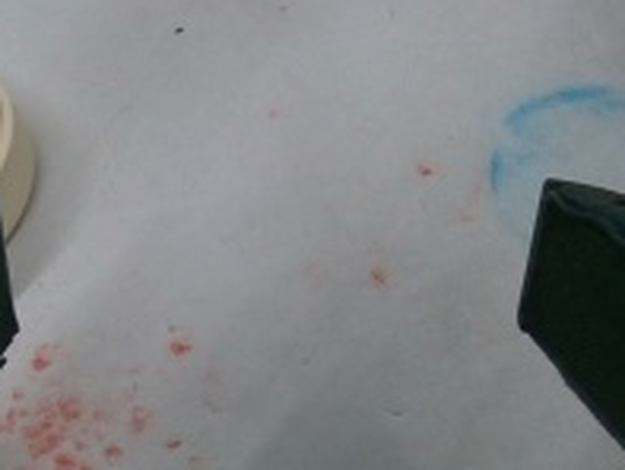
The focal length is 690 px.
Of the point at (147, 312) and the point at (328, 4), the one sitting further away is the point at (328, 4).
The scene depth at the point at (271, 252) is 16 centimeters.
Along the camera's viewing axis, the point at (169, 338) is 15 centimeters out.
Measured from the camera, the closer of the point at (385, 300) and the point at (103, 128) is the point at (385, 300).
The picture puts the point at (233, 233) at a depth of 16 centimeters.
